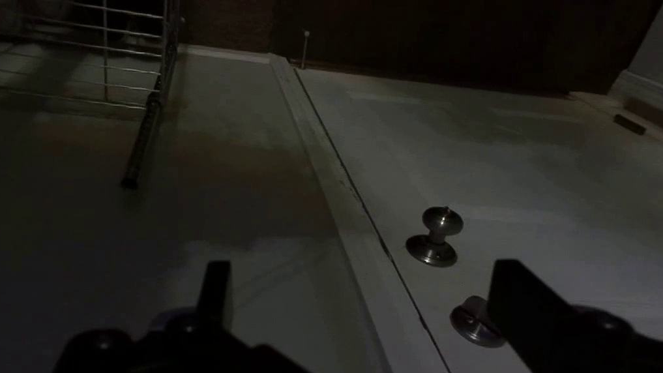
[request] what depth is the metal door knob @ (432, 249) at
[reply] 0.629 m
